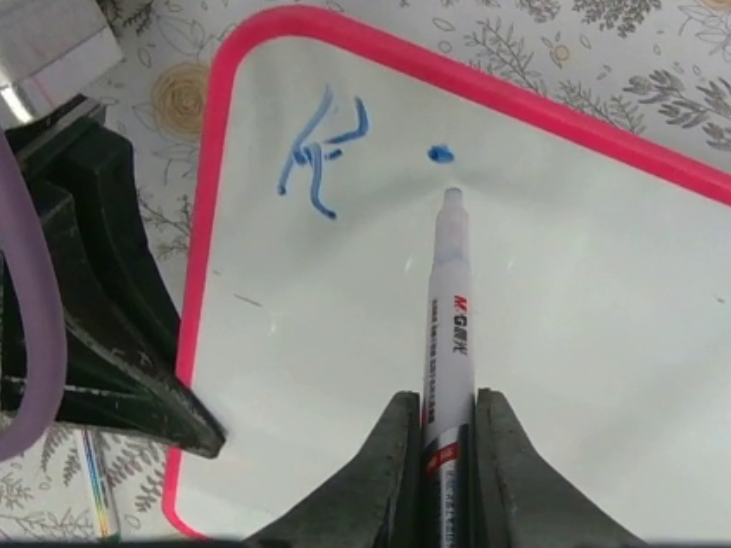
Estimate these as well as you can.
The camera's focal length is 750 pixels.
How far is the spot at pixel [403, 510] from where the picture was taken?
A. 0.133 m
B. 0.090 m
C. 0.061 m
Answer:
B
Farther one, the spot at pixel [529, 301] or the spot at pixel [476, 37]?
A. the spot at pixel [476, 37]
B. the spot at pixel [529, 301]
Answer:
A
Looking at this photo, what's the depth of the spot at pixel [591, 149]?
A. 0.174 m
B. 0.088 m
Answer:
A
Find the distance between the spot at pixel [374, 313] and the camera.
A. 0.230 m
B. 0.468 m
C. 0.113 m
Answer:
A
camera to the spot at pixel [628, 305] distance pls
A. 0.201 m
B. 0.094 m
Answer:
A
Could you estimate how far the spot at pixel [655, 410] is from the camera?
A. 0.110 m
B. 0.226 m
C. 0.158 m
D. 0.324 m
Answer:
B
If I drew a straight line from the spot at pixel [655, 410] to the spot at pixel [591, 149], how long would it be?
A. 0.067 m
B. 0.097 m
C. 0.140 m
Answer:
B
